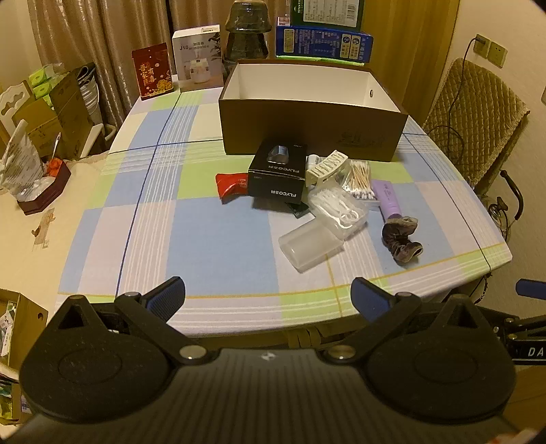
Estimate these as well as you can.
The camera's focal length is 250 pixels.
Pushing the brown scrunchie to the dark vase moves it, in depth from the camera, farther
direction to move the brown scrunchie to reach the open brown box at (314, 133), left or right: left
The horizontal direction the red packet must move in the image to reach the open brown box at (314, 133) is right.
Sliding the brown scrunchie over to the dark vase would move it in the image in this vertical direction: up.
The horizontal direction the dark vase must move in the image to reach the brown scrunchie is right.
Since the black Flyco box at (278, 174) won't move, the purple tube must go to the left in the image to meet it.
